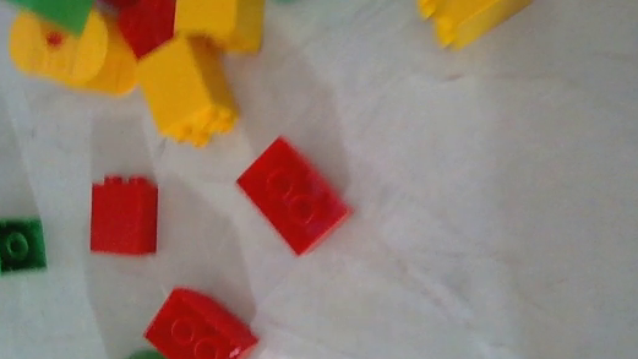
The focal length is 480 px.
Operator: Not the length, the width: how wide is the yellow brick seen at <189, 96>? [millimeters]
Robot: 40 millimeters.
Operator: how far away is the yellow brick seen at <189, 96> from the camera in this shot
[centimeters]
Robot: 22.6 centimeters.
